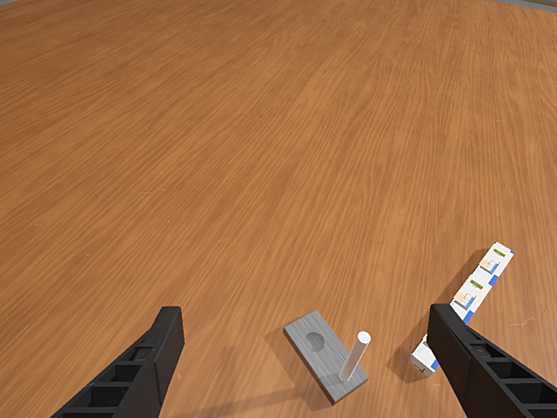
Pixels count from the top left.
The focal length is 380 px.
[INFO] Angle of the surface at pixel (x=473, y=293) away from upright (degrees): 90°
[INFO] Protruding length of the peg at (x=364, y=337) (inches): 2 in
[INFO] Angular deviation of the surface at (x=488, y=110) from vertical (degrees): 90°
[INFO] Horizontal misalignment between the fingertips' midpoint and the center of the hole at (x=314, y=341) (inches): 2 in
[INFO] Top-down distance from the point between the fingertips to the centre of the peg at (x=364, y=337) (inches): 2 in
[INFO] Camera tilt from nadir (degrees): 46°
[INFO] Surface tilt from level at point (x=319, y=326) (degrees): 0°
